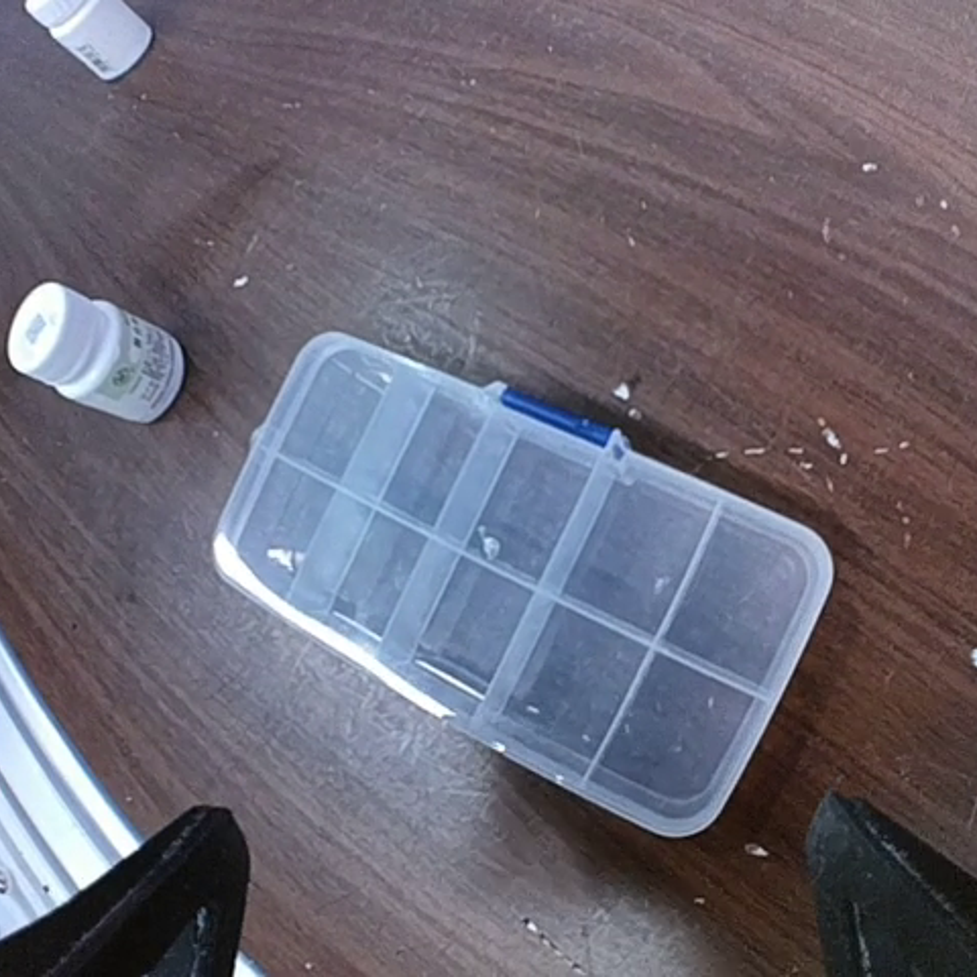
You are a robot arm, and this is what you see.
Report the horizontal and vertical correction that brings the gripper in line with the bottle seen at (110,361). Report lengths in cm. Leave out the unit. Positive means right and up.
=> [-11.1, 5.2]
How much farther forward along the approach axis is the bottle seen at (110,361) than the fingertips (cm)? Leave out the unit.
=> 9.9
